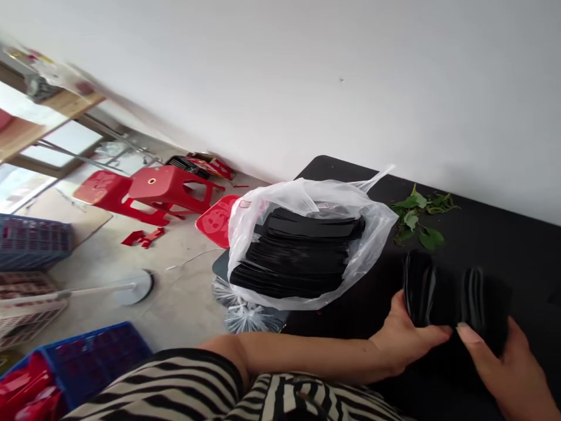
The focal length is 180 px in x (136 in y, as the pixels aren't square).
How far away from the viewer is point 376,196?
1.702 ft

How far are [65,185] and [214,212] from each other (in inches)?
93.69

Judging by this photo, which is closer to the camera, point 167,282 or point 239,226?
point 239,226

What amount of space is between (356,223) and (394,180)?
0.22 meters

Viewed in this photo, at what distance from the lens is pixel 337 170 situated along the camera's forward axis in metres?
0.59

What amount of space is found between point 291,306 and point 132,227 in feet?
6.14

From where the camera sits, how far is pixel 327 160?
1.963 feet

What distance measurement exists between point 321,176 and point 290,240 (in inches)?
11.89

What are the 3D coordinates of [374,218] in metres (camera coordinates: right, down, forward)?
(0.231, 0.026, 0.430)

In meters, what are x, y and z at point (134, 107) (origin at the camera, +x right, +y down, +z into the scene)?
(-0.922, -0.873, 1.269)

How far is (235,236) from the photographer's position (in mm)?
465

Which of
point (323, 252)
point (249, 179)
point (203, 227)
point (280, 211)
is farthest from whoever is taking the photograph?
point (249, 179)

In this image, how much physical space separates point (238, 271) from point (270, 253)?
87 mm

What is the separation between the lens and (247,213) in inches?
17.59

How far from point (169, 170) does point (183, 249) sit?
2.681 ft

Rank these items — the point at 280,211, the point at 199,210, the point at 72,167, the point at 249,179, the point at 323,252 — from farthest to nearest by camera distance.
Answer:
the point at 72,167 > the point at 249,179 > the point at 199,210 > the point at 280,211 > the point at 323,252

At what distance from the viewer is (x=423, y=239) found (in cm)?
43.3

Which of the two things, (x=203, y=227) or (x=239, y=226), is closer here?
(x=239, y=226)

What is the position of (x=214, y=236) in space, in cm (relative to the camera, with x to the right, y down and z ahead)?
(-31.8, 17.0, 94.3)

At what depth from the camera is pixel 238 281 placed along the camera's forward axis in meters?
0.41

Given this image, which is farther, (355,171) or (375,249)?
(355,171)

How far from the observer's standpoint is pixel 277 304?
0.41 meters

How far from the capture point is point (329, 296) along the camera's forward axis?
39.9 centimetres
